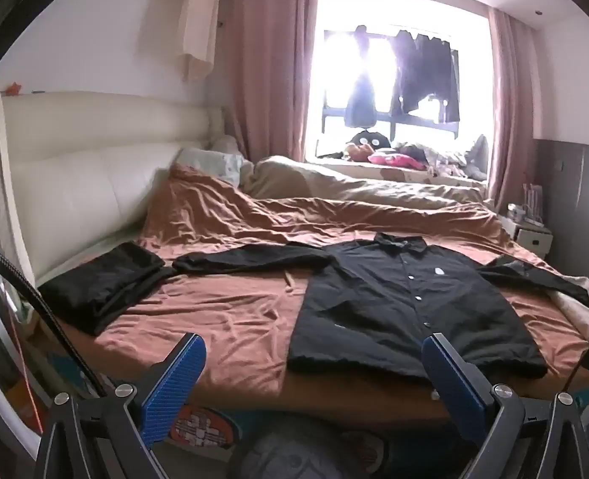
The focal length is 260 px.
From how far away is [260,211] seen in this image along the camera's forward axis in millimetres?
1074

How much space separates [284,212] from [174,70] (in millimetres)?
1233

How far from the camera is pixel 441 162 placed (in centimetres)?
183.1

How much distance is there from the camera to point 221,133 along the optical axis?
175.5 cm

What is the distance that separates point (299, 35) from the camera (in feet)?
4.517

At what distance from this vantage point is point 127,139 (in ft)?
3.132

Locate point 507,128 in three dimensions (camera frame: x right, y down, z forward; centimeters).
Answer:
(162.4, -90.9, 136.2)

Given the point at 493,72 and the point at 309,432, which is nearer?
the point at 309,432

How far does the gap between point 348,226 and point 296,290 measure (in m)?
0.554

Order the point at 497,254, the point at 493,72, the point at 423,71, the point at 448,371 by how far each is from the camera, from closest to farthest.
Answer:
the point at 448,371 → the point at 497,254 → the point at 493,72 → the point at 423,71

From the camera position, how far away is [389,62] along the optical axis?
192.1cm

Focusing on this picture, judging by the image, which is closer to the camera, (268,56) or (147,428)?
(147,428)

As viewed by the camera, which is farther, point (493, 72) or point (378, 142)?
point (378, 142)

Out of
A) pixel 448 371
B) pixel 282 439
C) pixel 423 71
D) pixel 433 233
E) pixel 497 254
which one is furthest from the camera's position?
pixel 423 71

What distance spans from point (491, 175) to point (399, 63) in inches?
51.24

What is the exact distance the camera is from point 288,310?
1.656 feet

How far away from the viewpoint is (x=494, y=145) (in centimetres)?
149.7

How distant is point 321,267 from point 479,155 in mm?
2181

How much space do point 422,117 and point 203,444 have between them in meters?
2.829

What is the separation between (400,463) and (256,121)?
1825mm

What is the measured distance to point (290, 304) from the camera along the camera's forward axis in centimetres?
52.7

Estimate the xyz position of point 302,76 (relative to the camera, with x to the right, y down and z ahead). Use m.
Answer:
(0.038, -1.094, 1.495)

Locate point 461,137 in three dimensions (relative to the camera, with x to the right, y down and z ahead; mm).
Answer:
(1711, -1098, 2141)
